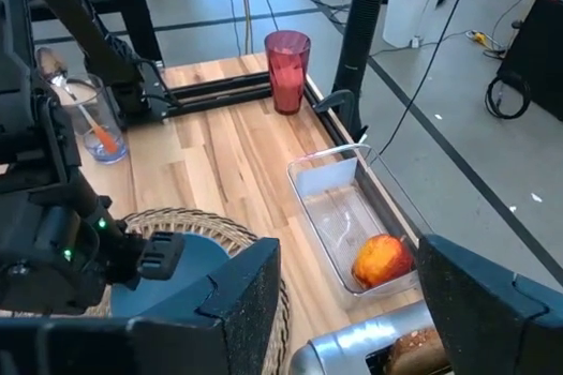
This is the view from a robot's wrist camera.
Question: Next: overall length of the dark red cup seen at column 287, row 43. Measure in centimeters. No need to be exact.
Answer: About 17 centimeters.

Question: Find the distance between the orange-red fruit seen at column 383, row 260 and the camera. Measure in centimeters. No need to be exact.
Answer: Its depth is about 49 centimeters.

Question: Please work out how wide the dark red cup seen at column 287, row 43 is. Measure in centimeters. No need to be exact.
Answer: It's about 7 centimeters across.

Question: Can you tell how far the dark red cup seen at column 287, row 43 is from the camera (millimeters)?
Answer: Around 697 millimeters.

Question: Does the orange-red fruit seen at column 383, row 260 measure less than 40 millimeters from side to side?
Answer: no

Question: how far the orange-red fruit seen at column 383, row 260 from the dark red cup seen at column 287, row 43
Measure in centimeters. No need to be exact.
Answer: Best guess: 47 centimeters.

